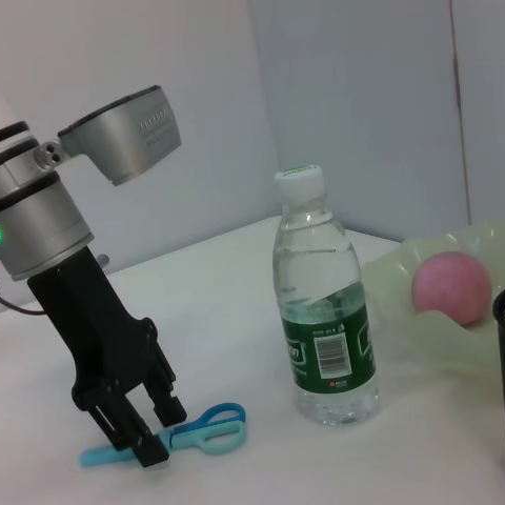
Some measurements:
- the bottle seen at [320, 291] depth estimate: 16.3 inches.
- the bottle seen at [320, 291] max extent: 7.0 inches.
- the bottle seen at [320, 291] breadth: 2.3 inches.
